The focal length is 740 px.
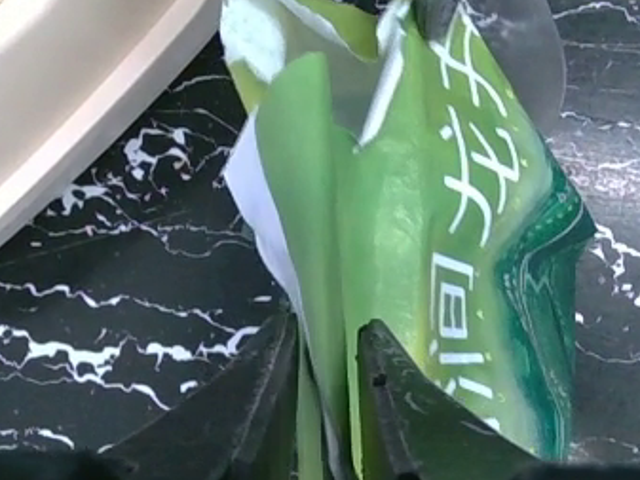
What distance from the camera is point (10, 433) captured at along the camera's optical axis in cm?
46.5

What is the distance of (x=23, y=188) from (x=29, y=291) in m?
0.12

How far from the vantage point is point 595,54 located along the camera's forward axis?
38.2cm

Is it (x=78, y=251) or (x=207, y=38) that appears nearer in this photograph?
(x=207, y=38)

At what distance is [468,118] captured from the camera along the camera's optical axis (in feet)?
0.77

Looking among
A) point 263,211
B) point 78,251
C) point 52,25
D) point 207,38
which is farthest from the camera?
point 78,251

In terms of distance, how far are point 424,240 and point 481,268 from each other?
0.04m

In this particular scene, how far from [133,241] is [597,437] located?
0.28 m

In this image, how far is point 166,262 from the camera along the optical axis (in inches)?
17.32

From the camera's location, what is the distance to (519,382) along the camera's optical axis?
0.25m

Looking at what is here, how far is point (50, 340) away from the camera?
459mm

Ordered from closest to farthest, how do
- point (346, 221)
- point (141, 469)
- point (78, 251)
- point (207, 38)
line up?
point (141, 469) → point (346, 221) → point (207, 38) → point (78, 251)

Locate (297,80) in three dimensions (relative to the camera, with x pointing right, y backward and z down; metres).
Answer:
(-0.005, -0.150, -0.032)

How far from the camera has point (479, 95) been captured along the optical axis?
0.791 ft

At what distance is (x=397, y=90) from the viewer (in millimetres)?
205

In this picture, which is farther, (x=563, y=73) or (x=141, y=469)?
(x=563, y=73)

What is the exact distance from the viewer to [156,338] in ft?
1.45

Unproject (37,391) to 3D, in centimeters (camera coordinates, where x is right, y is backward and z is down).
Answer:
(-17.5, -46.0, 9.4)

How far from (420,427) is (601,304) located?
0.32 metres

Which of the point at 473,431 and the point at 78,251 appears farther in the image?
the point at 78,251

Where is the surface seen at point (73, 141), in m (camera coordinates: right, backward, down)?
(-0.120, -0.362, -0.048)

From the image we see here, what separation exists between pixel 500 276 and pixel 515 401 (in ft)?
0.14
